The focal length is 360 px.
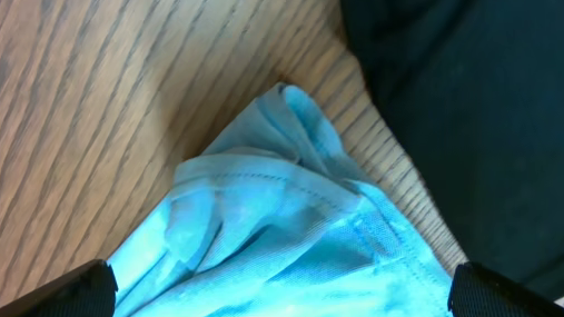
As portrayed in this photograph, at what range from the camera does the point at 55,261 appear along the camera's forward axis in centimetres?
20.3

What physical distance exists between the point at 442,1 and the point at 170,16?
0.121 m

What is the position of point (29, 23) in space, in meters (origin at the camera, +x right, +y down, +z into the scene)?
(-0.114, -0.061, 0.160)

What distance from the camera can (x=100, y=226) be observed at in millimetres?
196

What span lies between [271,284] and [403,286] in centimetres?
7.3

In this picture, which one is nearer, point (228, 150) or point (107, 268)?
point (107, 268)

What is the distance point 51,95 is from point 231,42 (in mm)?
91

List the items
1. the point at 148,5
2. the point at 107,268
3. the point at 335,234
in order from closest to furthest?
the point at 107,268, the point at 148,5, the point at 335,234

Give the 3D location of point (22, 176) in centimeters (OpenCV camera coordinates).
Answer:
(-13.4, 0.9, 18.5)

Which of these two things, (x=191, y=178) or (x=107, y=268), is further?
(x=191, y=178)

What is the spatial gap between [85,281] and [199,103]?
10.8 cm

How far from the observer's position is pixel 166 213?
183 mm

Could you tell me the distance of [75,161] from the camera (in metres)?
0.183

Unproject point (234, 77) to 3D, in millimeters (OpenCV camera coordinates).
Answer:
(-23, -39, 171)

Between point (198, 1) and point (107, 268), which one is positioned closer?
point (107, 268)

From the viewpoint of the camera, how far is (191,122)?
178mm

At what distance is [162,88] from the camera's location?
17.2cm

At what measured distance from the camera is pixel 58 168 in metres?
0.184

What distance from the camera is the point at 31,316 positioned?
0.066 meters

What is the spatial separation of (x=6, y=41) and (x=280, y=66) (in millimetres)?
127

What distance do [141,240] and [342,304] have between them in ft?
0.376

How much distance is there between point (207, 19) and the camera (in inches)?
6.37

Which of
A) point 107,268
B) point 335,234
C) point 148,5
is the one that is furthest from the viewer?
point 335,234
